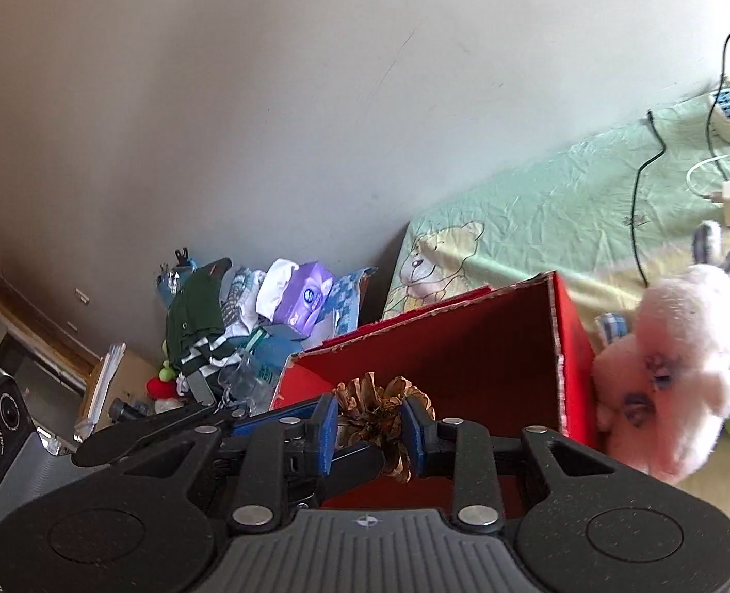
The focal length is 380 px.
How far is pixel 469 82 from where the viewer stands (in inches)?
19.68

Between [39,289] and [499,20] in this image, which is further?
[39,289]

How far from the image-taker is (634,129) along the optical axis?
43.2cm

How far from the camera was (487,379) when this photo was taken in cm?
35.9

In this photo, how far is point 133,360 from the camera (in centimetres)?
112.1

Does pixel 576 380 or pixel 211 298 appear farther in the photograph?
pixel 211 298

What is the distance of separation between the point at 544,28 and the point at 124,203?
103.2 centimetres

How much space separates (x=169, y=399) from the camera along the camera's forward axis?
95.4cm

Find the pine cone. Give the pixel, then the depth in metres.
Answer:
(379, 413), 0.136 metres

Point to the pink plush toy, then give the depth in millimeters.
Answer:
[681,357], 153 millimeters

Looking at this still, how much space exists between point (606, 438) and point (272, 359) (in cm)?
59.9

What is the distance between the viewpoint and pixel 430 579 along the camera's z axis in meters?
0.04

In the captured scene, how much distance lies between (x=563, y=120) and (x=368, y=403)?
0.56 m

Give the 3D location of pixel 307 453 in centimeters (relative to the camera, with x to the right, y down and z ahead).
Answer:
(-1.4, 3.8, 8.8)

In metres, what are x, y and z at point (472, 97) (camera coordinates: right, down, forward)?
(0.162, -0.305, 0.517)

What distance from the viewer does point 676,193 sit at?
0.33m

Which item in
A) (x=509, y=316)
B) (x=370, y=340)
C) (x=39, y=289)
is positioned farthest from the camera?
(x=39, y=289)

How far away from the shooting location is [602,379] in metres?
0.24

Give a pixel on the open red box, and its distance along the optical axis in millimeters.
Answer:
(475, 346), 323 millimeters

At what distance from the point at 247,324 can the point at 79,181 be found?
712mm
